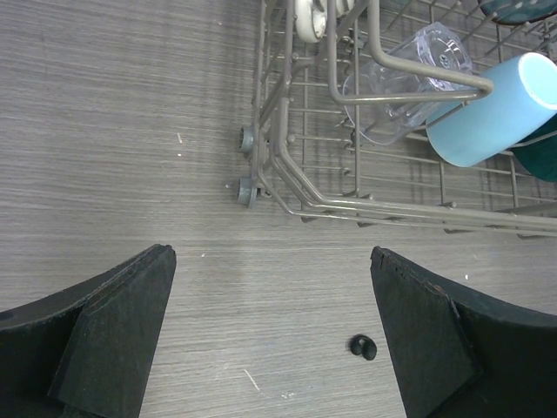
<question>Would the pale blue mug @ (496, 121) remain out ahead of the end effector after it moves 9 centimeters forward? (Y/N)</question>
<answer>Y</answer>
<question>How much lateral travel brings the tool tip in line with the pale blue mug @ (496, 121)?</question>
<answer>To be in line with the pale blue mug @ (496, 121), the fingertips should slide 20.8 centimeters to the right.</answer>
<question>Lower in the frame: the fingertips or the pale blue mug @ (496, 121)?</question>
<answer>In the frame, the fingertips appear lower than the pale blue mug @ (496, 121).</answer>
